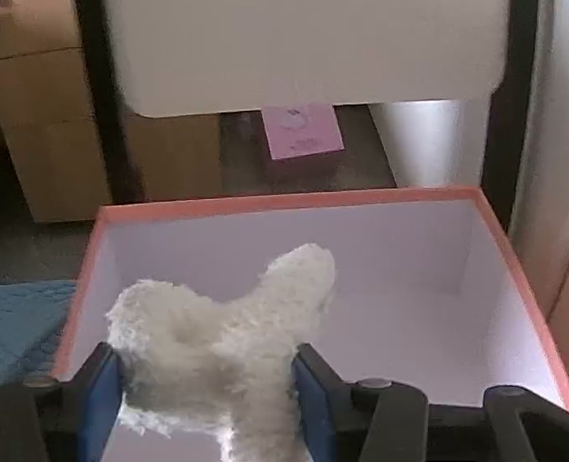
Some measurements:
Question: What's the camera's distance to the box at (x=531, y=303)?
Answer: roughly 37 cm

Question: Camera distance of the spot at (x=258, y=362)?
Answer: roughly 13 cm

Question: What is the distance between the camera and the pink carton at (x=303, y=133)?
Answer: roughly 127 cm

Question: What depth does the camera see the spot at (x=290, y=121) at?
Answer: roughly 128 cm

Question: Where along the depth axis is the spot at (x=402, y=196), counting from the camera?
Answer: roughly 47 cm

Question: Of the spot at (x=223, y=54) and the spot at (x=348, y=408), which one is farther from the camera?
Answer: the spot at (x=223, y=54)

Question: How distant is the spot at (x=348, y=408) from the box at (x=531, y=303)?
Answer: roughly 31 cm

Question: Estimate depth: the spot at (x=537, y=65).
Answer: roughly 44 cm

